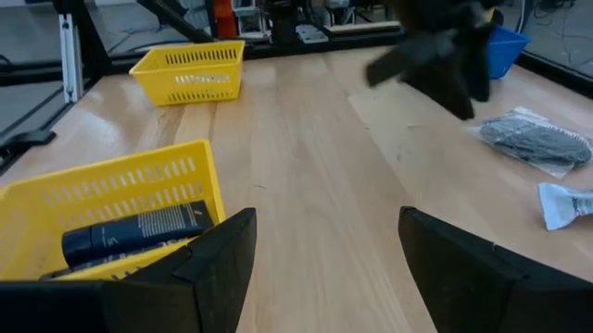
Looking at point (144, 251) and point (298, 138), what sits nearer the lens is point (144, 251).
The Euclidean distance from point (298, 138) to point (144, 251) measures 8 inches.
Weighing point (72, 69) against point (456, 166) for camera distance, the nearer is point (456, 166).
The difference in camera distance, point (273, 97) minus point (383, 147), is 5 inches.
